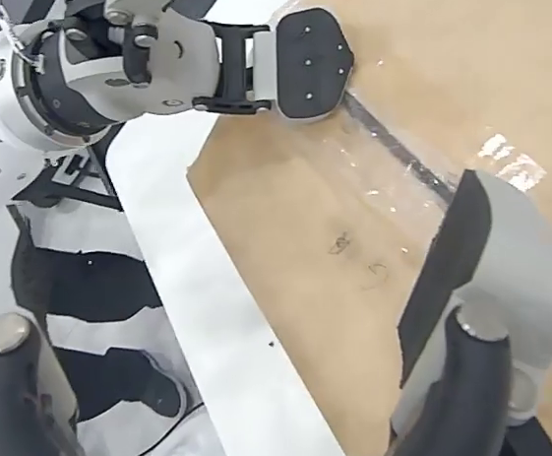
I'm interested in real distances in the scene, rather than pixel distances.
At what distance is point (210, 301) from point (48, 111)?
302 millimetres

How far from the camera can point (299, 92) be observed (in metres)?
0.239

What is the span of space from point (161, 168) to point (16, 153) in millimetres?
312

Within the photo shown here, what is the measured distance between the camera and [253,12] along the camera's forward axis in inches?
22.02

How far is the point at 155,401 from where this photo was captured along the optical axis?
3.667 ft

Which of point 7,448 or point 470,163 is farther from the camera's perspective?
point 470,163

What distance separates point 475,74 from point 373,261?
9.8 cm

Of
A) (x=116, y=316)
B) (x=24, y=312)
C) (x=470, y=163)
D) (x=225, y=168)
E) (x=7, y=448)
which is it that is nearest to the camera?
(x=7, y=448)

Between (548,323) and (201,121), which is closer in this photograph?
(548,323)

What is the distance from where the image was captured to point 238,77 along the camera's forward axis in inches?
9.55

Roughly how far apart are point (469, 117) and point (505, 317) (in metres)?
0.148

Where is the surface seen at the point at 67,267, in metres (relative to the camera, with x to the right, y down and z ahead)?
(-0.423, 0.088, 0.951)

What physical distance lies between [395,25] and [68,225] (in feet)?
5.105

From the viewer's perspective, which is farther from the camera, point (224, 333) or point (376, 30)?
point (224, 333)

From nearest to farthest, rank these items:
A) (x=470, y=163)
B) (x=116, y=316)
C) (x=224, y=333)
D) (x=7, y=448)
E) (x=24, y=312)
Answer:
(x=7, y=448) → (x=24, y=312) → (x=470, y=163) → (x=224, y=333) → (x=116, y=316)

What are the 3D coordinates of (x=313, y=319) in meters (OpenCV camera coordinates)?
(0.017, 0.049, 0.256)

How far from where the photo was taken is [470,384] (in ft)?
0.240

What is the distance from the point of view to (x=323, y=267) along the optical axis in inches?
10.00

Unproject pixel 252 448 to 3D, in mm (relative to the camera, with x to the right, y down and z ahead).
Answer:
(-25, 197, 450)

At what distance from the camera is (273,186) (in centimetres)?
28.3

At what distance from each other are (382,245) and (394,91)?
7.6 centimetres

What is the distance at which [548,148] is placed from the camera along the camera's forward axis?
7.46 inches

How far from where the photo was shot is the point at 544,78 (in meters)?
0.196
